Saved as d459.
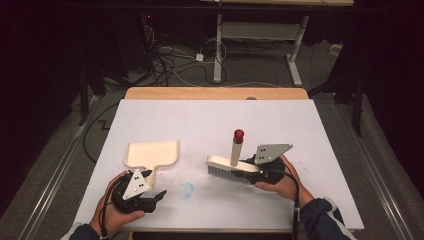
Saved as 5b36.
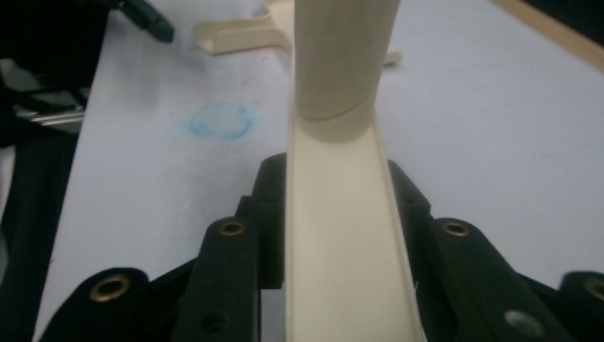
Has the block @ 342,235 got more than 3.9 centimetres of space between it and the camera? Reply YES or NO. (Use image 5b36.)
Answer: YES
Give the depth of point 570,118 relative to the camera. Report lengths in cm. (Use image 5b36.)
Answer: 27.1
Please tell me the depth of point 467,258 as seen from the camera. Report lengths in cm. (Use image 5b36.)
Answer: 6.2
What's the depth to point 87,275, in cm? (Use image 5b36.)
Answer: 16.5
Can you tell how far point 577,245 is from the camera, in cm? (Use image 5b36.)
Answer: 19.1
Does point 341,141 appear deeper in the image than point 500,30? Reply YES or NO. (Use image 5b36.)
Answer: NO
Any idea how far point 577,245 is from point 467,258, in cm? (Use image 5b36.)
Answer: 19.1
